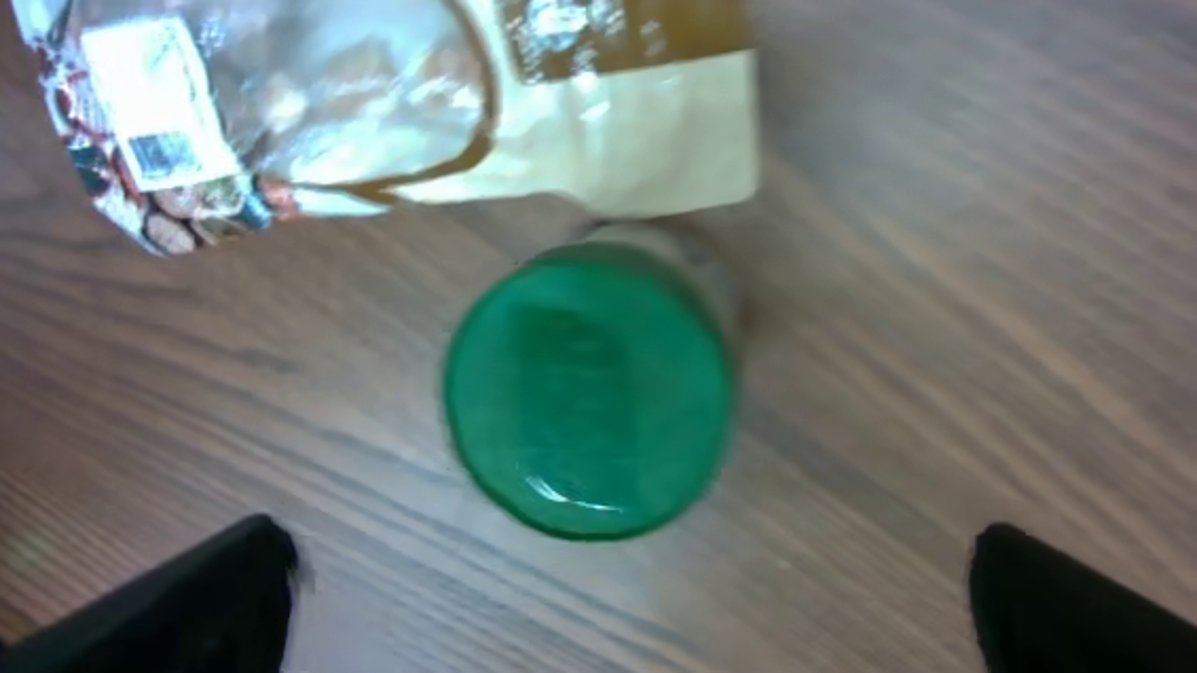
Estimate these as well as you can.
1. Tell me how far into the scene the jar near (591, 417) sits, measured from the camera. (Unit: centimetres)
14.9 centimetres
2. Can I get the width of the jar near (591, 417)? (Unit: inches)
2.6 inches
